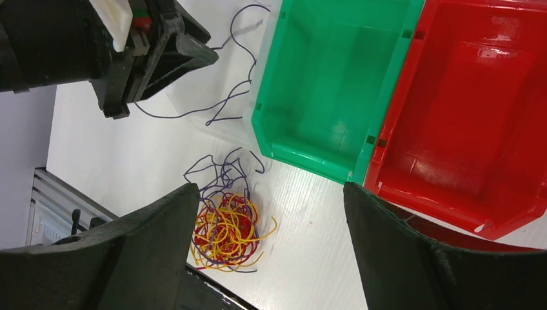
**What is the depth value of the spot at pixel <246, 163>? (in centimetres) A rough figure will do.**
38 centimetres

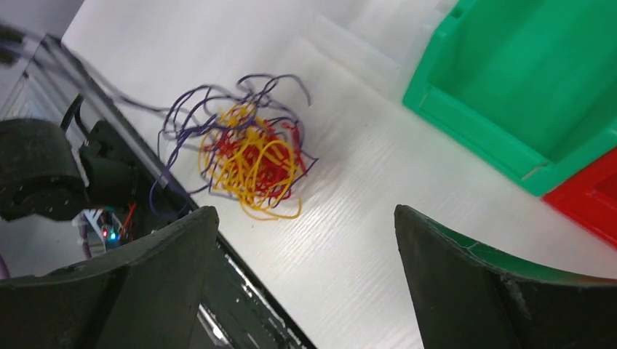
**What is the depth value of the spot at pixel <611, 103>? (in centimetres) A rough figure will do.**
20 centimetres

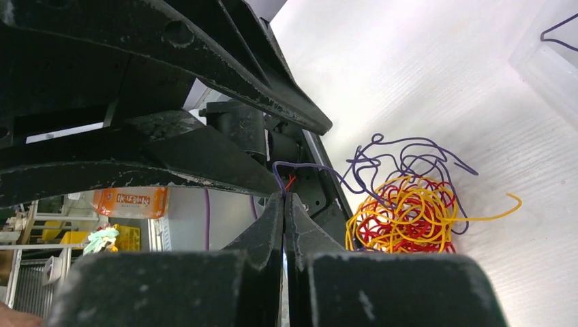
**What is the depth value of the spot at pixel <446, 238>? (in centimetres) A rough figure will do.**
27 centimetres

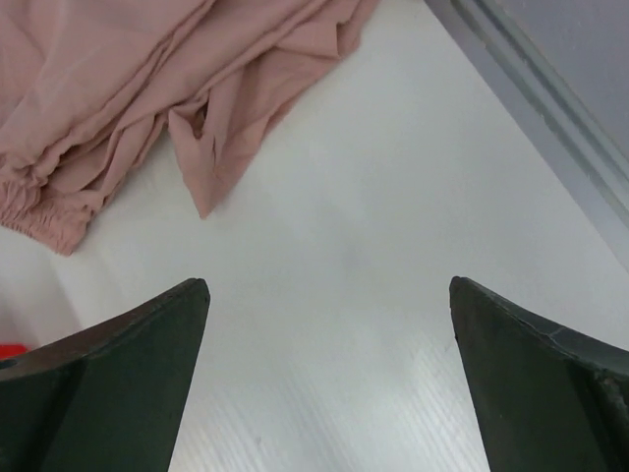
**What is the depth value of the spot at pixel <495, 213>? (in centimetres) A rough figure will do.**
30 centimetres

